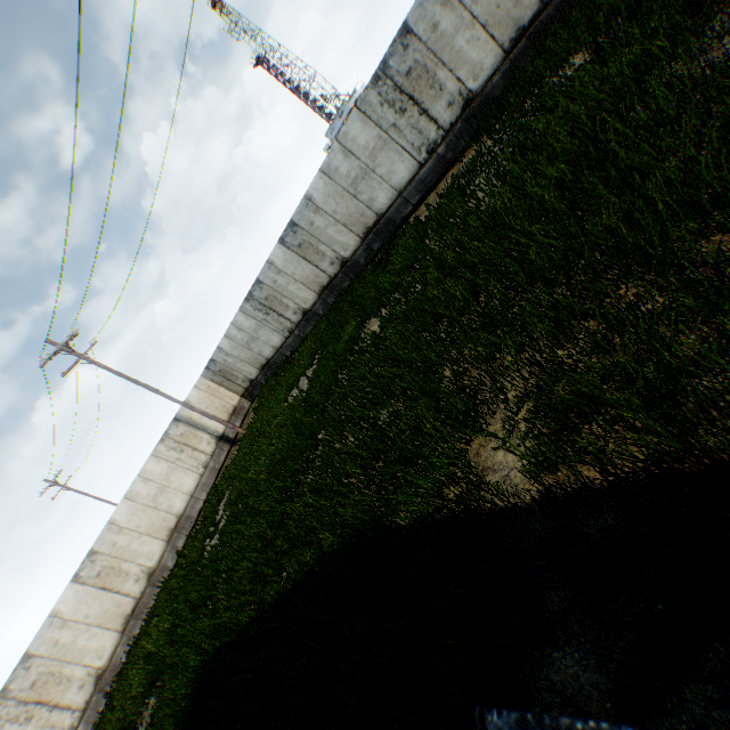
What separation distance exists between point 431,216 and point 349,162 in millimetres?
4347

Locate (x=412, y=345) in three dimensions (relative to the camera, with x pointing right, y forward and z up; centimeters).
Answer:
(99, 762, 42)

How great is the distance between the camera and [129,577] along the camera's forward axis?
16.6 m

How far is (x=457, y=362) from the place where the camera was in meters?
5.71

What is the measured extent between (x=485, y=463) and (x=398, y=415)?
2.46m

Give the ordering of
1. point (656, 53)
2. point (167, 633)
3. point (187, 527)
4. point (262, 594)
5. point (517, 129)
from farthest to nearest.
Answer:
point (187, 527) > point (167, 633) > point (517, 129) > point (262, 594) > point (656, 53)

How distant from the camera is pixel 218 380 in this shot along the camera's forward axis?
2370cm

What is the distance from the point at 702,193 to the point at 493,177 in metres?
5.70

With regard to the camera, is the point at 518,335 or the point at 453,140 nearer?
the point at 518,335

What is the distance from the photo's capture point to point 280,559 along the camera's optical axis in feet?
25.0

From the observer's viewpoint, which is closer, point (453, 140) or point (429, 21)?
point (429, 21)

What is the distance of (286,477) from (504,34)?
1368cm

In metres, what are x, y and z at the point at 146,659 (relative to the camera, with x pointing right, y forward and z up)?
(-6.88, 11.50, -9.29)

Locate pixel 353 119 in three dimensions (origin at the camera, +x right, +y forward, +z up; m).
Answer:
(-0.40, 12.24, 8.24)

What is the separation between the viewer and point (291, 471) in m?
9.89

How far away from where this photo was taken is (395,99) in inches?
460

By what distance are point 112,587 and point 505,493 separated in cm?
1943

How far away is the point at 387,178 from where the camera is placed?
13406mm

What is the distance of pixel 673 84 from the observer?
183 inches

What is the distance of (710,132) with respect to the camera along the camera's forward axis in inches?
153

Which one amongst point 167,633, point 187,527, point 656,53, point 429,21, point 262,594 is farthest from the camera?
point 187,527

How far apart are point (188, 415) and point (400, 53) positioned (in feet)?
66.5
